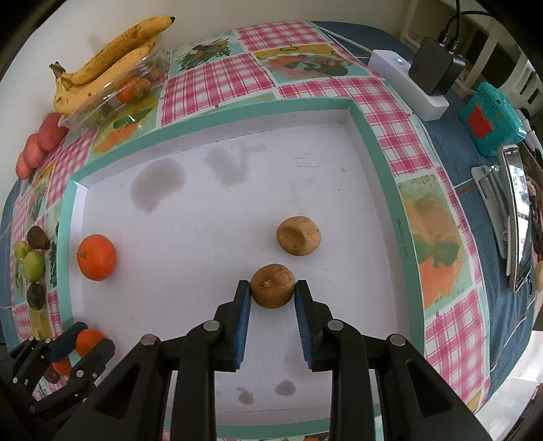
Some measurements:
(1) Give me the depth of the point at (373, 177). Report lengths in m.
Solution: 0.138 m.
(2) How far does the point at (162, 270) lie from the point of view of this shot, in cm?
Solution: 14.1 cm.
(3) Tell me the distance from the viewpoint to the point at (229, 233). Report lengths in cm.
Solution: 14.4 cm.
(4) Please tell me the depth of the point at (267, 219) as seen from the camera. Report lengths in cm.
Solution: 14.4 cm.
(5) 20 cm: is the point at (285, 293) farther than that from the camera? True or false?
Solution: False.
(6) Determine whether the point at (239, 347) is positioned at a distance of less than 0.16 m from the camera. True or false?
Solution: True.
